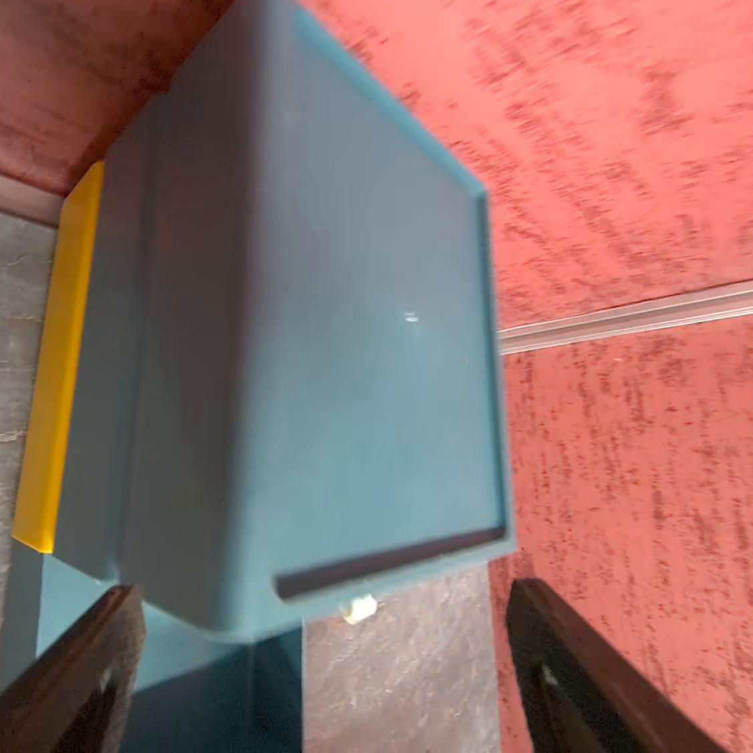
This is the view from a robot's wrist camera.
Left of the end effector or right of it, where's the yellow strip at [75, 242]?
left
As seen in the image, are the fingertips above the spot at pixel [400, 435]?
no
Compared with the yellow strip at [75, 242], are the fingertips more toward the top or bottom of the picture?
bottom
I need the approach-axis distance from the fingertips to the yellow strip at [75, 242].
20.0 cm
